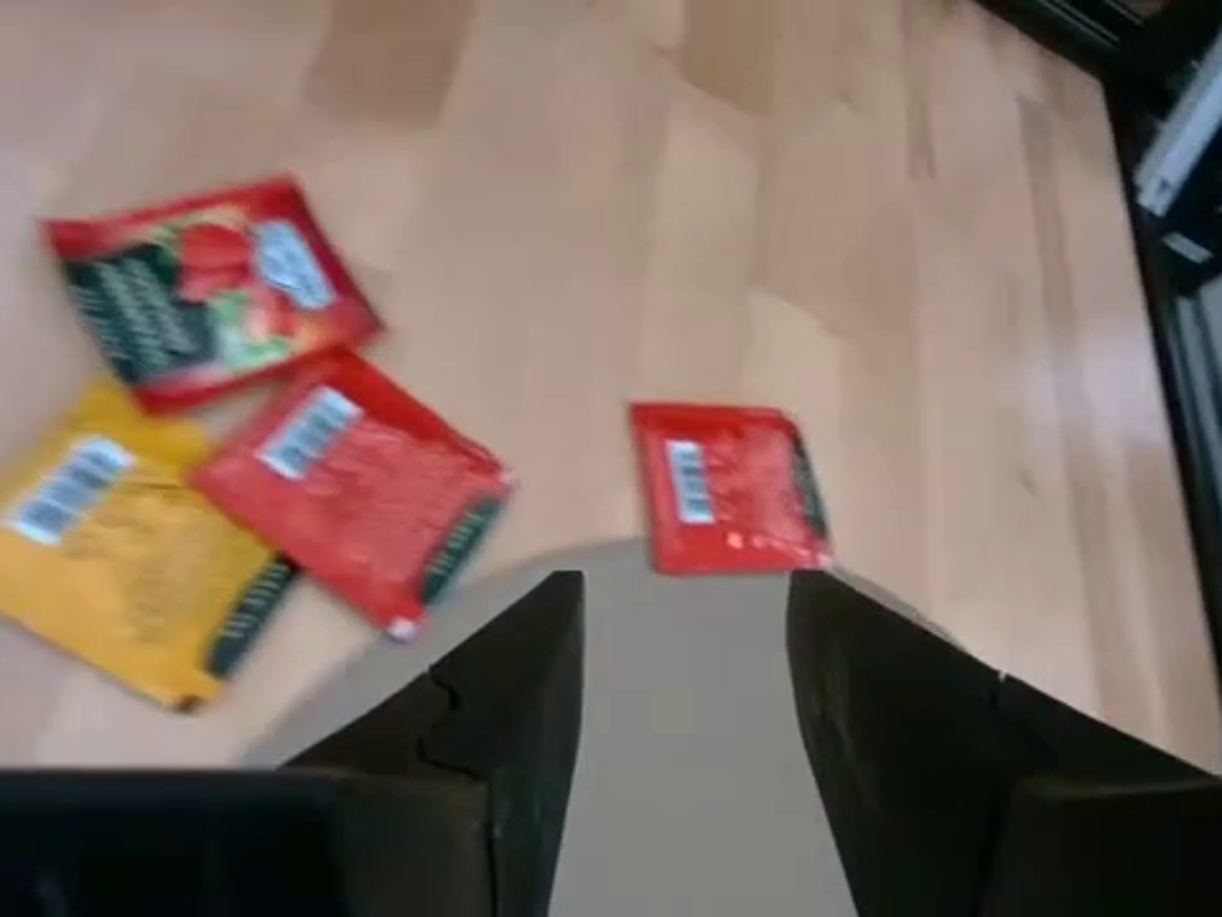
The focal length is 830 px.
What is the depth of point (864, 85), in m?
0.44
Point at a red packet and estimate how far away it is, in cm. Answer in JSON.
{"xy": [731, 497], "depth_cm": 30.2}
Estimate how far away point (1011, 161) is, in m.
0.48
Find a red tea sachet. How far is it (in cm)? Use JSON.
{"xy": [217, 296], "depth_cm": 24.4}
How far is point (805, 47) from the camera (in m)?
0.43
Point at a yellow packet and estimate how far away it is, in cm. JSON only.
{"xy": [92, 548], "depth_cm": 20.5}
